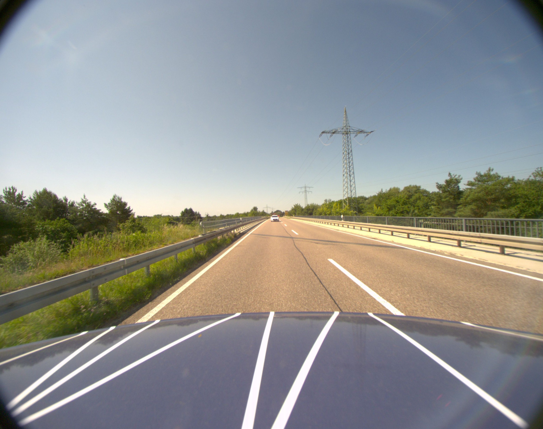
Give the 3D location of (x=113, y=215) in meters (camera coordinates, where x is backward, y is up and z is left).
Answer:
(-43.86, 0.39, 36.62)

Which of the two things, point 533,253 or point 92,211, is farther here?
point 92,211

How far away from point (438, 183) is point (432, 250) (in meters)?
38.1

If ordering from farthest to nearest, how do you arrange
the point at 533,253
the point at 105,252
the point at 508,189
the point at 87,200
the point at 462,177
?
the point at 87,200 > the point at 462,177 > the point at 508,189 > the point at 105,252 > the point at 533,253

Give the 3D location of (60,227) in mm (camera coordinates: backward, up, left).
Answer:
(-31203, -1822, 34705)

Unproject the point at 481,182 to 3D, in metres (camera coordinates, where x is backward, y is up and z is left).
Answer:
(-24.68, 4.47, -27.06)

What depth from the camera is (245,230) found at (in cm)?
1915

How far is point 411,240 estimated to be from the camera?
9.68 m

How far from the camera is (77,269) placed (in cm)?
625

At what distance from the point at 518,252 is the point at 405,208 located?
1149 inches

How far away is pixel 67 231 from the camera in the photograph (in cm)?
3077

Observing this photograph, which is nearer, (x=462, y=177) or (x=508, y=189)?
(x=508, y=189)

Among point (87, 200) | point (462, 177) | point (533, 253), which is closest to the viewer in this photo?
point (533, 253)

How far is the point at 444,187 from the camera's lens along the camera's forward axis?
114 ft

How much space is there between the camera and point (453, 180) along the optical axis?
114 ft

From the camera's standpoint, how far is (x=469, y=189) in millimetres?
25678

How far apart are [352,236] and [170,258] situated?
37.8 feet

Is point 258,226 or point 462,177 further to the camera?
point 462,177

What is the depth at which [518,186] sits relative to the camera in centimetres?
2301

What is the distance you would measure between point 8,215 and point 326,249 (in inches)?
1682

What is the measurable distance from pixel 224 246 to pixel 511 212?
31.8 metres

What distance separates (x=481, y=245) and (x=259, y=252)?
300 inches

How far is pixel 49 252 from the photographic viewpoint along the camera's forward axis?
8.44m
